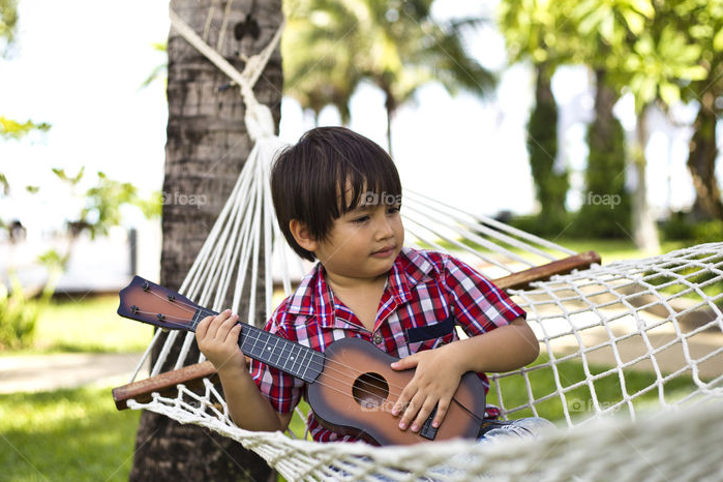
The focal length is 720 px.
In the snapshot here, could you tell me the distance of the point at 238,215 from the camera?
1.53 m

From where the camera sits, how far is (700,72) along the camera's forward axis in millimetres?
3709

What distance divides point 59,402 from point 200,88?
6.94 feet

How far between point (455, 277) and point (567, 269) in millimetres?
277

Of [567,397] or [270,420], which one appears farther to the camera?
[567,397]

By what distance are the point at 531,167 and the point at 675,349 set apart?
880 cm

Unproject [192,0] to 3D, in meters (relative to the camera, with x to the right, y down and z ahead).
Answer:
(-0.40, -0.57, 1.69)

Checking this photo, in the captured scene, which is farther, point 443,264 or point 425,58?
point 425,58

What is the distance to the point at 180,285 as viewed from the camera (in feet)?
5.41

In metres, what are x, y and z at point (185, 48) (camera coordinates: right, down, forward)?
(-0.42, -0.46, 1.70)

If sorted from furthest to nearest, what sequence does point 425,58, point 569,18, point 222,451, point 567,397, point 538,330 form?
point 425,58 > point 538,330 > point 569,18 > point 567,397 > point 222,451

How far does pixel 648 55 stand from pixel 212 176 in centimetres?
298

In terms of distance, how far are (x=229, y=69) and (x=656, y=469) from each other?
48.9 inches

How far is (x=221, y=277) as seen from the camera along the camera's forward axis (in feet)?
5.14

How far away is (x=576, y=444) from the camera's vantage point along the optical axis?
29.1 inches

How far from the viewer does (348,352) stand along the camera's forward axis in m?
1.25

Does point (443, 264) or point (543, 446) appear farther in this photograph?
point (443, 264)

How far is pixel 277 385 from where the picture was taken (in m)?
1.31

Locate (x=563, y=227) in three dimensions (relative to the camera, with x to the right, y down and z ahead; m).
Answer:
(3.21, -0.22, 11.38)

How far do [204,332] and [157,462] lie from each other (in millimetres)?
494

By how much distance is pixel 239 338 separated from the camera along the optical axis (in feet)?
4.17

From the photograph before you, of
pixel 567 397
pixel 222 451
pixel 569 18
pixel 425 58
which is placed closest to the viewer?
pixel 222 451

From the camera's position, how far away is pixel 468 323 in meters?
1.37
